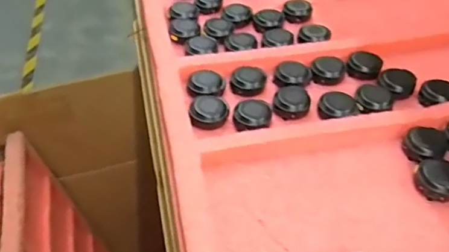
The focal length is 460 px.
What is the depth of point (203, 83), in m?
0.368
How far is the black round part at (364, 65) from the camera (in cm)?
39.5
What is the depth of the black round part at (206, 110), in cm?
35.0
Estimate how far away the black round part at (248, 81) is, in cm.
37.9
